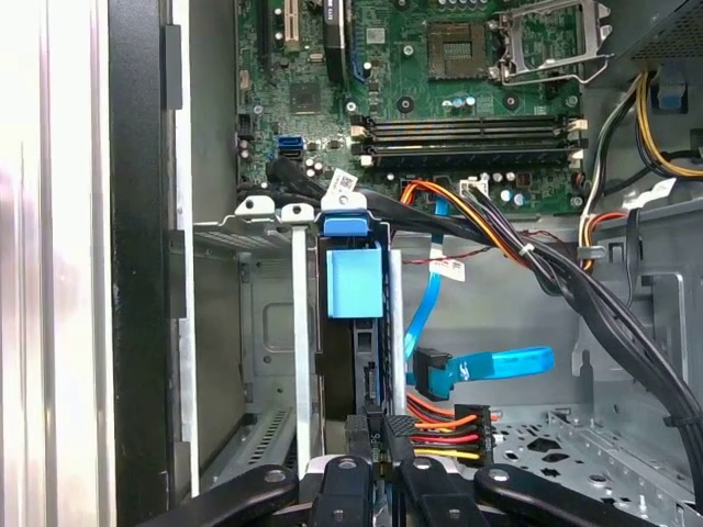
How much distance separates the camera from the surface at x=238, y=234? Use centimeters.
Its depth is about 19.8 cm.
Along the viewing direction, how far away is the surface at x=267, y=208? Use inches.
6.6 in.
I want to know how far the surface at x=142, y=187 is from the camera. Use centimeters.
Close to 15.2 cm.
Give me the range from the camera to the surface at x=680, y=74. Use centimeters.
About 30.2 cm.
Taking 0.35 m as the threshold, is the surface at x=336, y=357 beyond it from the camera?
No.
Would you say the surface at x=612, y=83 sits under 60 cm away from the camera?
Yes.
